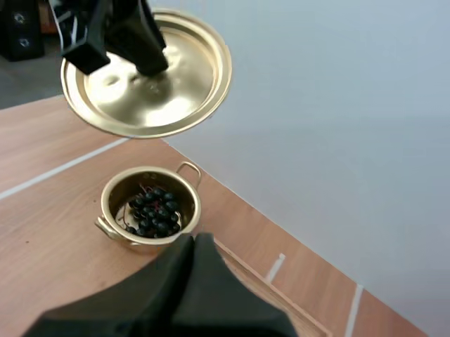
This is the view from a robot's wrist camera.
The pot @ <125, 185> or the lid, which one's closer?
The lid.
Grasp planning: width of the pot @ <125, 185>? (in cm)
15.8 centimeters.
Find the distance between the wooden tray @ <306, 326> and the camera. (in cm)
46.2 centimeters.
